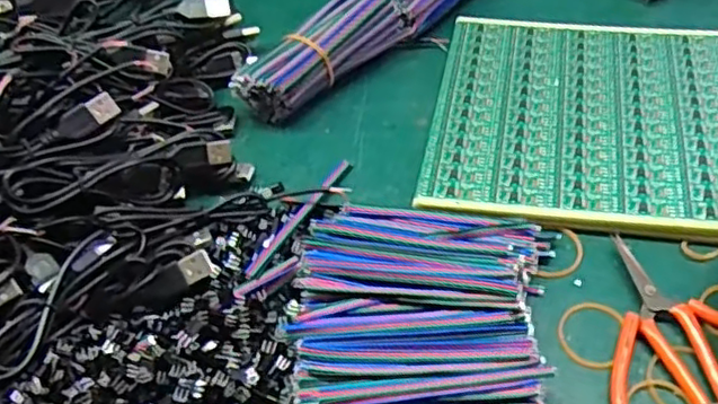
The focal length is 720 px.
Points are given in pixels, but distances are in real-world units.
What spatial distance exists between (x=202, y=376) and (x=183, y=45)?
0.216 meters

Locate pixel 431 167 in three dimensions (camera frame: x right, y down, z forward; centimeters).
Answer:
(3.9, -1.9, 38.4)

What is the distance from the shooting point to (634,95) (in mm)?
400

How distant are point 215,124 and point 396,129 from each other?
106mm

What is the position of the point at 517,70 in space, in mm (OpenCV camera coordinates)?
(96, -80, 425)

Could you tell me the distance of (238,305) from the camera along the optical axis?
0.339m

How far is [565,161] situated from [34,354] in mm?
264

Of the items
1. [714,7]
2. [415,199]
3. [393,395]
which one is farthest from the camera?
[714,7]

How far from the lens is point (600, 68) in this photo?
418 millimetres

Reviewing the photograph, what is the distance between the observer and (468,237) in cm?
33.6

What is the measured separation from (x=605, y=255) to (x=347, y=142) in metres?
0.160

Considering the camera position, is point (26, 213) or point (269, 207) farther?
point (269, 207)

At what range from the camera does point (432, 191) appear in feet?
1.218

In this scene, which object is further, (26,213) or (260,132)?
(260,132)

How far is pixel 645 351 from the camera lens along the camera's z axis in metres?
0.307

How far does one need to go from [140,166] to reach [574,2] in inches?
12.05

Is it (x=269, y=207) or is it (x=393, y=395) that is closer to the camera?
(x=393, y=395)

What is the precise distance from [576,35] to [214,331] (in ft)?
0.928

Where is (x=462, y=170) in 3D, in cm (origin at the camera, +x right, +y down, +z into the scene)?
(5.5, -1.7, 37.7)

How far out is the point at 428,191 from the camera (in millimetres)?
373

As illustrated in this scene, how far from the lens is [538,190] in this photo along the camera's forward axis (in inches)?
14.26

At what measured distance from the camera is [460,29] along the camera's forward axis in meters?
0.458

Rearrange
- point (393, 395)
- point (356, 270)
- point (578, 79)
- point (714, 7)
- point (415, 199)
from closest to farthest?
point (393, 395), point (356, 270), point (415, 199), point (578, 79), point (714, 7)
